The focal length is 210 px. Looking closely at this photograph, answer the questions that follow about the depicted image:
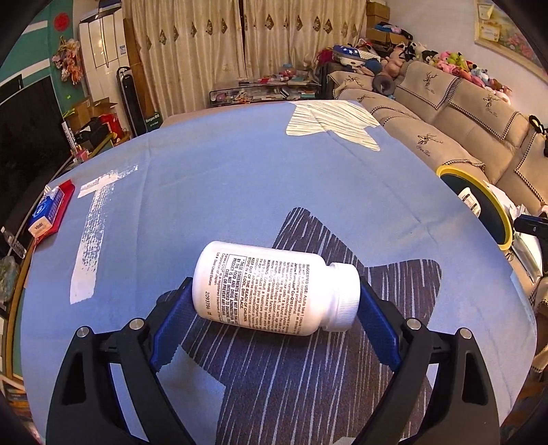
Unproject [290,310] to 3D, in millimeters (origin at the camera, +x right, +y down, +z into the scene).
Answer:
(8, 39, 91)

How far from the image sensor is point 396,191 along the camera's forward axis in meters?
0.202

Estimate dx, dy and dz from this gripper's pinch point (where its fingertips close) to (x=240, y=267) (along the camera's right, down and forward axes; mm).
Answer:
(-15, -15, -32)

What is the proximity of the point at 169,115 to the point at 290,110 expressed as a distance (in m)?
2.600

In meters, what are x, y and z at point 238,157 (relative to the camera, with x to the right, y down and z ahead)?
(-0.040, -0.081, 0.241)

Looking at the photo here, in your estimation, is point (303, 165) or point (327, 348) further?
point (303, 165)

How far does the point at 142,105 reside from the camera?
1769mm

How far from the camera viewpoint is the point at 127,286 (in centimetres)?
13.4

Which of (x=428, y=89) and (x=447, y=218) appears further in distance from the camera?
(x=428, y=89)

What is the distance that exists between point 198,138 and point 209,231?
0.173m

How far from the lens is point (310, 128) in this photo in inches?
11.48

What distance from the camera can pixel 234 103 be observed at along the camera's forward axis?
202.9 centimetres

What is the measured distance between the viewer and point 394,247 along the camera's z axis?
6.12 inches

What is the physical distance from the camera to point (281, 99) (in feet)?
6.616

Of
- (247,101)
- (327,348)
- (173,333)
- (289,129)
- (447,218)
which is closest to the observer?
(173,333)

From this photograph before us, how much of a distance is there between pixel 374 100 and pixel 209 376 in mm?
1788

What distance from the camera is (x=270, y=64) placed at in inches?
82.10

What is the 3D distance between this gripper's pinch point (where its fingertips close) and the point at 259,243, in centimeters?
3.8

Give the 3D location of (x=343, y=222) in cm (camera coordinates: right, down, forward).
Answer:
(6.1, -0.2, 17.4)

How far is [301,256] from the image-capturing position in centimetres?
10.7

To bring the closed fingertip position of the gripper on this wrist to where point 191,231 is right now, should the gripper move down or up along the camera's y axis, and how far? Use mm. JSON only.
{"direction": "up", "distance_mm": 29}

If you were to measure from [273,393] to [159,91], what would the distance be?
2.877 metres

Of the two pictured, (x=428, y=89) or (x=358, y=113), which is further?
(x=428, y=89)

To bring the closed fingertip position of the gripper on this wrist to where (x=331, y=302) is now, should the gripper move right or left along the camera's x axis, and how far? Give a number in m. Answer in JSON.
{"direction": "right", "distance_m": 0.028}

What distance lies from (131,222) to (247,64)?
2749 mm

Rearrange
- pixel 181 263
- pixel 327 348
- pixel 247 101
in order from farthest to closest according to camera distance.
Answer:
pixel 247 101 > pixel 181 263 > pixel 327 348

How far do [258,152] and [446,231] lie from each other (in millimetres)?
235
